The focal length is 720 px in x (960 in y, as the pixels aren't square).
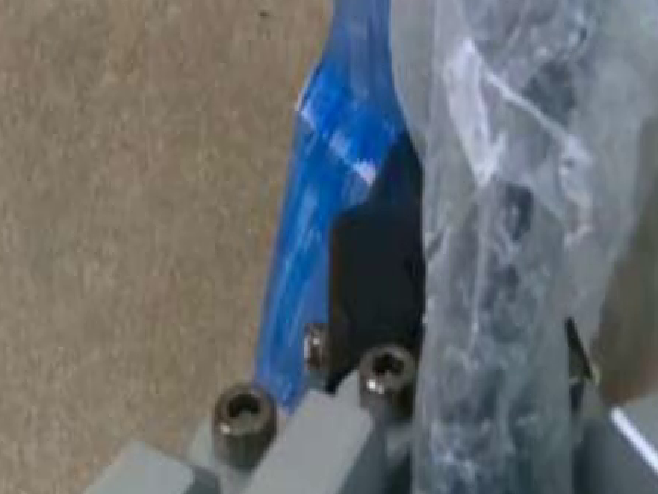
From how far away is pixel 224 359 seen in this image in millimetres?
413

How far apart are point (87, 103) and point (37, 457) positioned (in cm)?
15.4

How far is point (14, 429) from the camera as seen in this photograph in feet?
1.307

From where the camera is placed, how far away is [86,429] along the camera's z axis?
40.1 centimetres

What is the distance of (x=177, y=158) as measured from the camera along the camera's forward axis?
43.0 centimetres

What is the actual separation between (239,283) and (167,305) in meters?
0.042

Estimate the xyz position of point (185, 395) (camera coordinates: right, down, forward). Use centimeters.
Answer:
(-8.0, 6.2, 40.8)

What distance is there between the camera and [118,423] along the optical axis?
403mm

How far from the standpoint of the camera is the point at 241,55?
443 mm

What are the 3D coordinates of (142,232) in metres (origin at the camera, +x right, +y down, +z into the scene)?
(-0.108, -0.007, 0.421)

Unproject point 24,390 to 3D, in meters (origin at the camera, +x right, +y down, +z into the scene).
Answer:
(-0.167, 0.059, 0.402)

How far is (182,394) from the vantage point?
40.8 centimetres

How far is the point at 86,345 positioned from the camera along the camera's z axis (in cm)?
40.8

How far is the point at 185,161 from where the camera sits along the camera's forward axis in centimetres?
43.0
